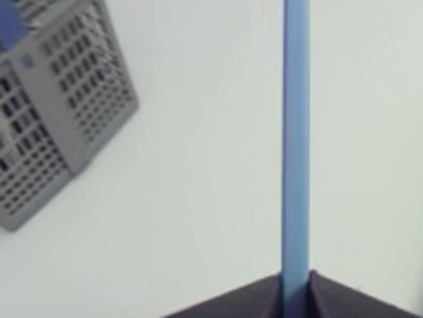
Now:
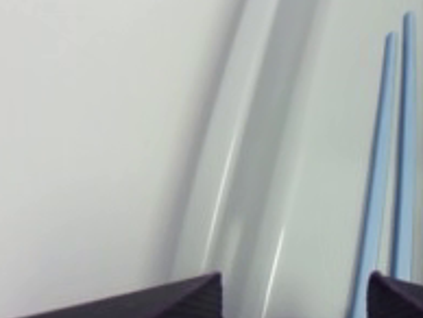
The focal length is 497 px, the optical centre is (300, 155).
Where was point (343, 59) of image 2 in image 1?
out of view
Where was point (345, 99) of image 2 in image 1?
out of view
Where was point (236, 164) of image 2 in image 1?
out of view
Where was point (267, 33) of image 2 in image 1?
out of view
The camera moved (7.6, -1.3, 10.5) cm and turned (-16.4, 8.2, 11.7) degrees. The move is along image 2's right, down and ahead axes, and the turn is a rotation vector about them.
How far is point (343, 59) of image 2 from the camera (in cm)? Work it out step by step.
Match in image 1: out of view, so can't triangulate
Depth ≈ 18.9 cm
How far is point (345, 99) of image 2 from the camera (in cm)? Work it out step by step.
Match in image 1: out of view, so can't triangulate
Depth ≈ 18.2 cm
